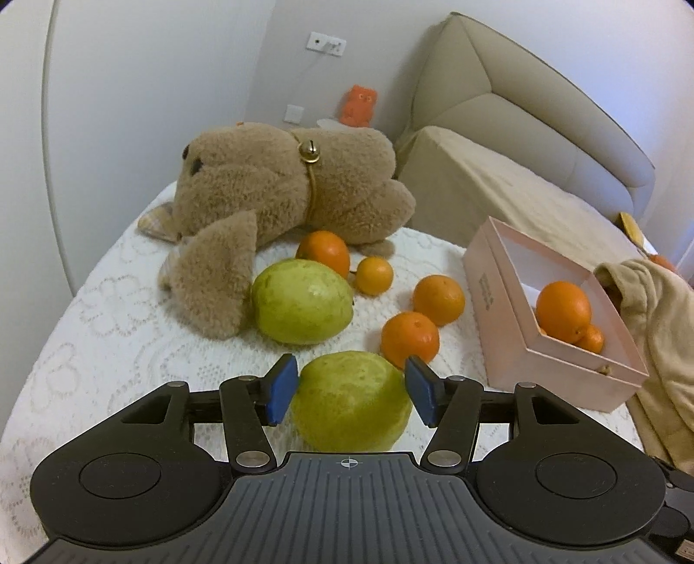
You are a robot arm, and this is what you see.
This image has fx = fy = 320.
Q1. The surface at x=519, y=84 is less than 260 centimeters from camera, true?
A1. yes

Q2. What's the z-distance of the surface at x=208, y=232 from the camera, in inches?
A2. 7.8 inches

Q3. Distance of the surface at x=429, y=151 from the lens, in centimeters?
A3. 111.3 centimeters

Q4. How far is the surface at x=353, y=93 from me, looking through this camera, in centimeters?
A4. 130.3 centimeters

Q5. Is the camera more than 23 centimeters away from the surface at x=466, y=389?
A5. no

